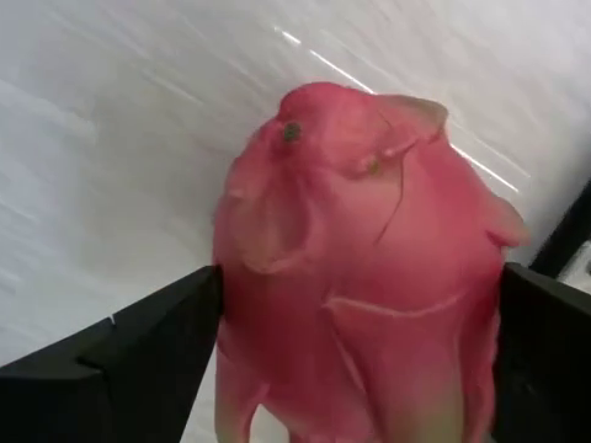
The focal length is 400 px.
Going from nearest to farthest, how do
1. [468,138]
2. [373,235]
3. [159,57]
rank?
[373,235], [159,57], [468,138]

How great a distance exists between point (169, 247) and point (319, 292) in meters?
0.091

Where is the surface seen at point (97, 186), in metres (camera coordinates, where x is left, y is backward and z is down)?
(0.070, -0.149, -0.013)

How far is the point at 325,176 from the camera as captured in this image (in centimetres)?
8.3

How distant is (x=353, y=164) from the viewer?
0.276ft

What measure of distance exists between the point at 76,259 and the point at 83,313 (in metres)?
0.023

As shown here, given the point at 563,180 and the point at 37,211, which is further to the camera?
the point at 563,180

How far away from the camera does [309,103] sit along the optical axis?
0.296 ft

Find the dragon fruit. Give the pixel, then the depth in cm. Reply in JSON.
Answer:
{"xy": [352, 263], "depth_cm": 8.3}

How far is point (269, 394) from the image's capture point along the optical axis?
10.1 cm

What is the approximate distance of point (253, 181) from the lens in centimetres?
9.5

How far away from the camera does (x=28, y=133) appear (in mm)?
140

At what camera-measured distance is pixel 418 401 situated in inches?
3.35

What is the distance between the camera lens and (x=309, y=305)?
0.287 ft

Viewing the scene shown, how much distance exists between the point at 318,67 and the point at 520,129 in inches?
3.57

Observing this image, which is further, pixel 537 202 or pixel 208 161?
pixel 537 202

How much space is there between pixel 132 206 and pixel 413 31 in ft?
0.400

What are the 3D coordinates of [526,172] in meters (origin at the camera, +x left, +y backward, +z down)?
(-0.103, -0.169, -0.022)
